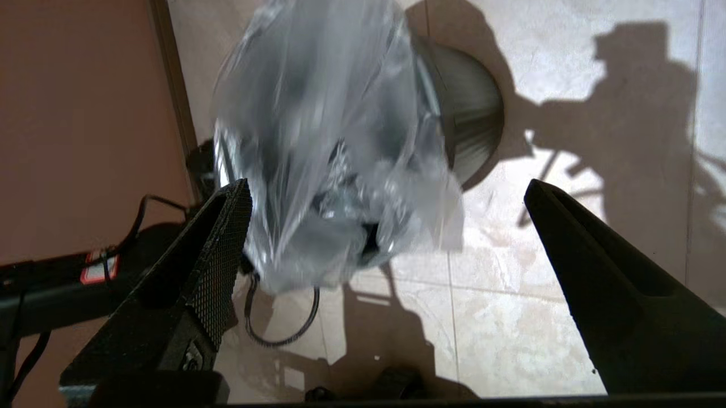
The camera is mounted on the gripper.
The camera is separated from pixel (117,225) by 752 mm.
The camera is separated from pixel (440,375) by 671 mm.
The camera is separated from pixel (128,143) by 767 mm.
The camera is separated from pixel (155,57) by 811 mm.
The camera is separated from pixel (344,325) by 772 mm.
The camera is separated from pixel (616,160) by 447 mm.
